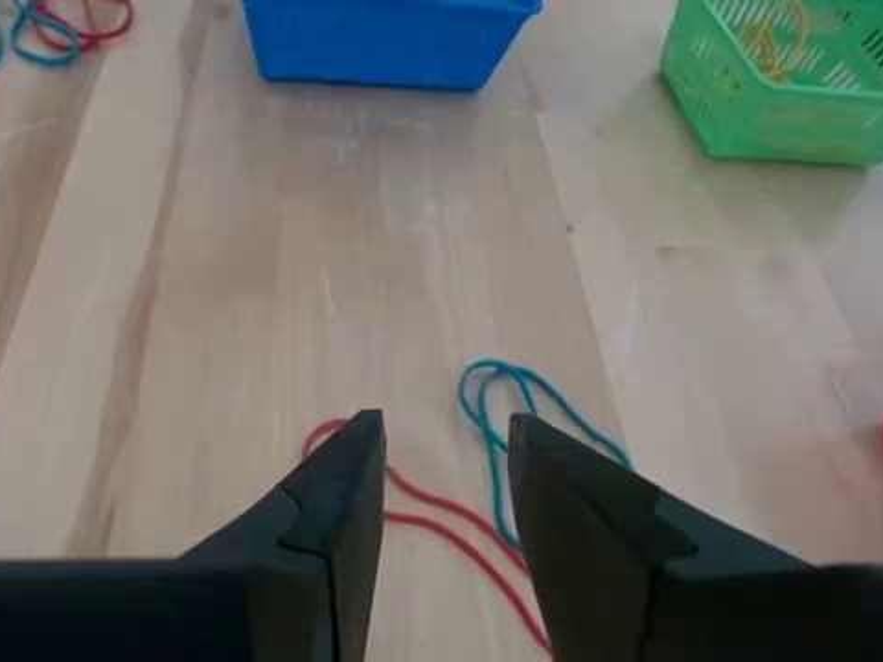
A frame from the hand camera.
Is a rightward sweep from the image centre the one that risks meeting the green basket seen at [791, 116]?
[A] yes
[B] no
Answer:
[A] yes
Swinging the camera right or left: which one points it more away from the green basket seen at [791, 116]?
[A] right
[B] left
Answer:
[B] left
